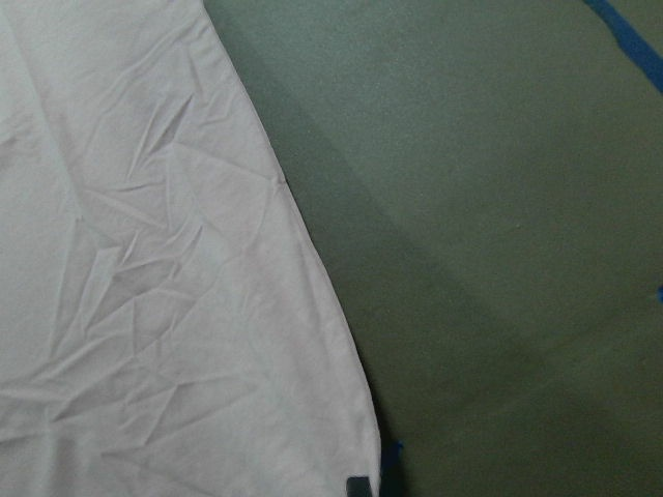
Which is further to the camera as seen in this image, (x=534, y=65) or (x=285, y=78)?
(x=285, y=78)

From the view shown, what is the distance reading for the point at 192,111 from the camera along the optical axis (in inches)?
10.27

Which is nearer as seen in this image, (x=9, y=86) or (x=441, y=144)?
(x=441, y=144)

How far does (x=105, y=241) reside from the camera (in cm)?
25.6

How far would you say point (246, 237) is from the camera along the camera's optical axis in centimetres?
23.8

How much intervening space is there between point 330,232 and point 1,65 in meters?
0.241

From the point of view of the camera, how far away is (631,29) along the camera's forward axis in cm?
21.8

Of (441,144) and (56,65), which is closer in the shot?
(441,144)

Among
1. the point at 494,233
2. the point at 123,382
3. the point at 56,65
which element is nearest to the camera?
the point at 494,233

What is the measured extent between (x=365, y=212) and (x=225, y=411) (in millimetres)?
114

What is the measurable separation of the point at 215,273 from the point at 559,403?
0.538 ft

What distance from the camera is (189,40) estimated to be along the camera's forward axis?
271mm

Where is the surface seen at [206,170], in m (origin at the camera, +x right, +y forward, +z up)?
(-0.066, 0.251, 0.040)

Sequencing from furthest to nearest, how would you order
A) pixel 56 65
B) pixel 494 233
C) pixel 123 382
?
pixel 56 65
pixel 123 382
pixel 494 233

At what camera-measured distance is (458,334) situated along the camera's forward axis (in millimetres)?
208

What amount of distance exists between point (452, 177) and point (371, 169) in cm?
3.8

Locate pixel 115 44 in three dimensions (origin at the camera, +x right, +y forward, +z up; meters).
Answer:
(-0.128, 0.282, 0.120)

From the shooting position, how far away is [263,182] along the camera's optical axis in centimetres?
24.2

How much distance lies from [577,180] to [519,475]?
0.415 feet

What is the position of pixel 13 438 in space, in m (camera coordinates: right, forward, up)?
(-0.163, 0.243, -0.098)

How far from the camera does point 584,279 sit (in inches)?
7.92

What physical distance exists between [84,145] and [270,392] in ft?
0.579

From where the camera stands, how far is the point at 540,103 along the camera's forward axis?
0.723 feet
